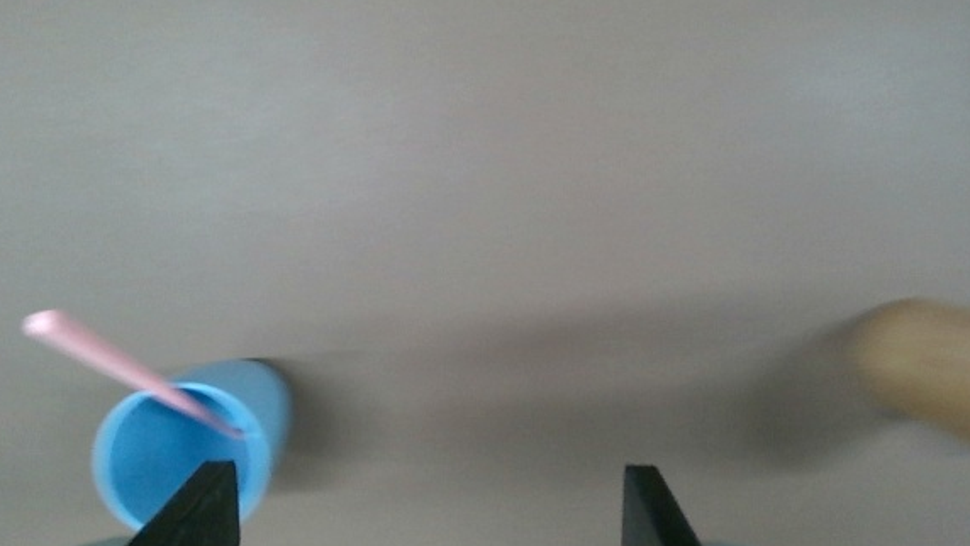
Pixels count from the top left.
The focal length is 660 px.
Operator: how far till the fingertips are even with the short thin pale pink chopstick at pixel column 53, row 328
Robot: Around 9.7 centimetres
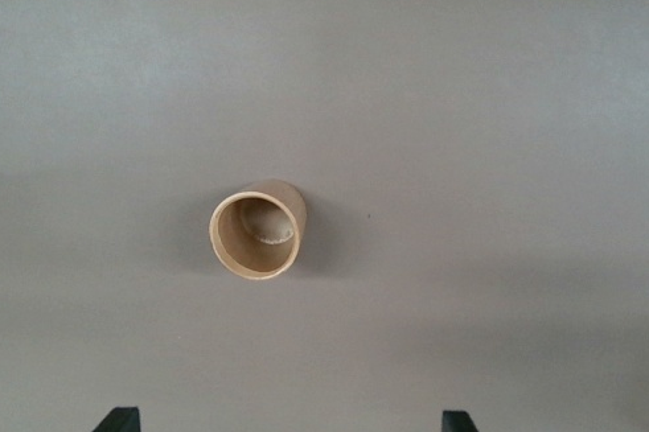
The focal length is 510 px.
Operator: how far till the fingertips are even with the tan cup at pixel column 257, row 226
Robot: Around 40.8 centimetres
